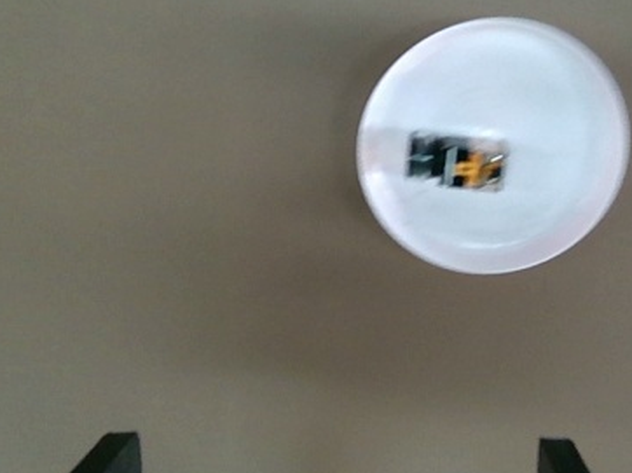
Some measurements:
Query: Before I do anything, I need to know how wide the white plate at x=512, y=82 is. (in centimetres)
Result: around 18.6cm
